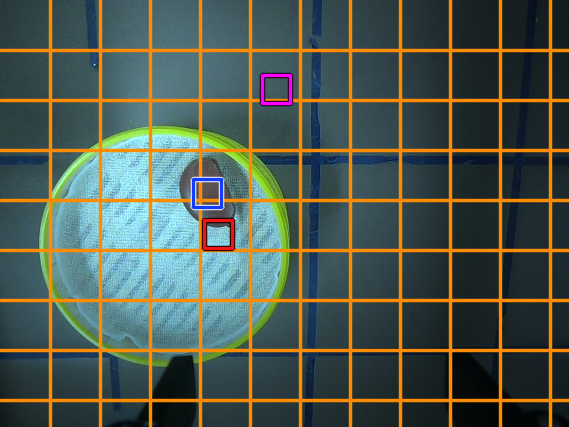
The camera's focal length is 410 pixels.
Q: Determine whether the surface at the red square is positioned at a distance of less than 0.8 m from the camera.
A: yes
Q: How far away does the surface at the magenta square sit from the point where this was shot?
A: roughly 0.455 m
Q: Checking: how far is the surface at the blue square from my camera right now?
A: roughly 0.365 m
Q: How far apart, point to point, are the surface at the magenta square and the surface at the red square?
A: roughly 0.175 m
